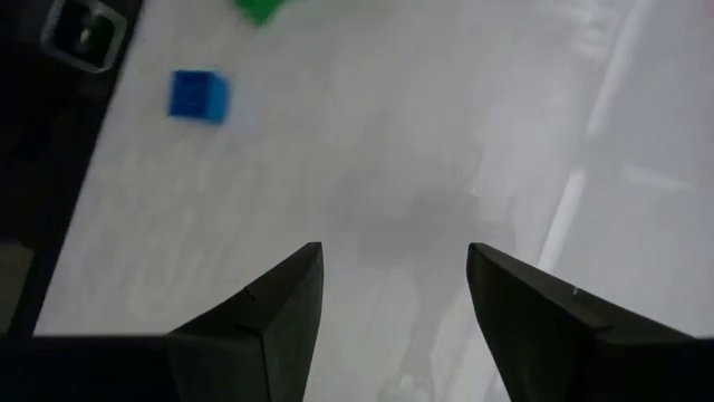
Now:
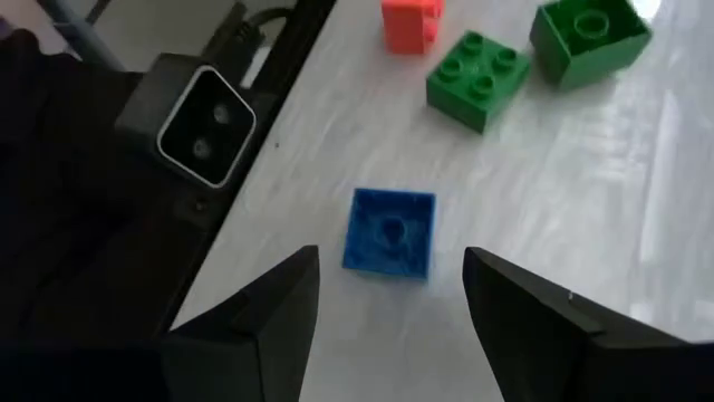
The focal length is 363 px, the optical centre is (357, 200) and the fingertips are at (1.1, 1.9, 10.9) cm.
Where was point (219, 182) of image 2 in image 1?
[100, 66]
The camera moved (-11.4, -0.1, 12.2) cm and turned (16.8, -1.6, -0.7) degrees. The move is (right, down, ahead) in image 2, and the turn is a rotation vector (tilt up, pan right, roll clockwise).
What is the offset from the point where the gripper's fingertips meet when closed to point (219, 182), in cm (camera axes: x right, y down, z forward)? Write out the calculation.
Match in image 1: (100, 66)
Lens distortion: small
Corrected for the turn = (100, 66) rotated by (-16.8, 1.6, 0.7) degrees = (131, 177)
Parallax in x = 131 − 219 = -88 px
Pixels from centre = 131 − 357 = -226 px
Depth = (focal length × move right − pixels from centre × move ahead) ÷ parallax = (363 × (-11.4) − (-226) × 12.2) ÷ (-88) = (-4138.2 − (-2757.2)) ÷ (-88) = -1381 ÷ (-88) = 15.7 cm
Right of the camera = (x − centre x) × depth ÷ focal length = (219 − 357) × 15.7 ÷ 363 = -6.0 cm
Down from the camera = (y − centre y) × depth ÷ focal length = (182 − 200) × 15.7 ÷ 363 = -0.8 cm
Offset = (right, down, depth) − fingertips = (-6.0, -0.8, 15.7) − (1.1, 1.9, 10.9) = (-7.1, -2.7, 4.8) cm
Between the fingers? no
